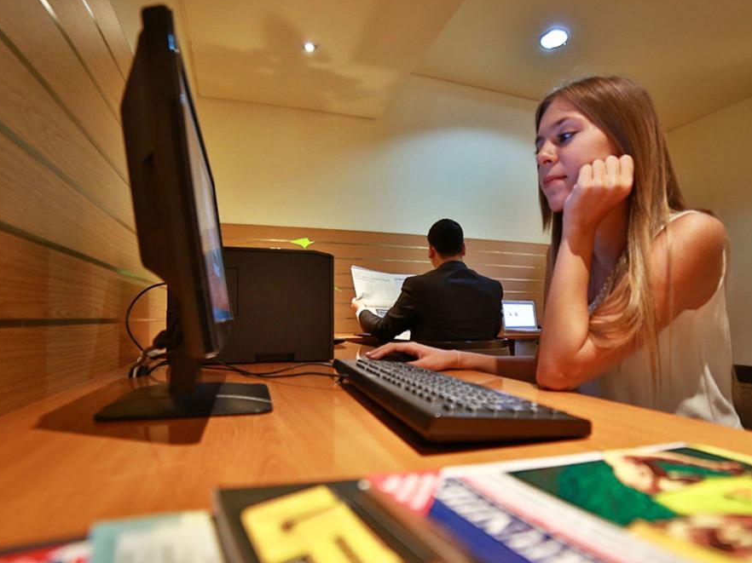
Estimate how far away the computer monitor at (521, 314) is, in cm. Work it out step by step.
Edges: (502, 317), (537, 317)
True size ≈ 26.8 cm
Size in pixels = 537 − 502 = 35 px
Focal length ≈ 400 px
Distance = focal length × true size / size in pixels = 400 × 26.8 / 35 = 306.3 cm
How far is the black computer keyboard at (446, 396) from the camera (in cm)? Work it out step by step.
Edges: (334, 360), (584, 438)
True size ≈ 28.2 cm
Size in pixels = √((584 − 334)² + (438 − 360)²) = 262 px
Distance = focal length × true size / size in pixels = 400 × 28.2 / 262 = 43.1 cm
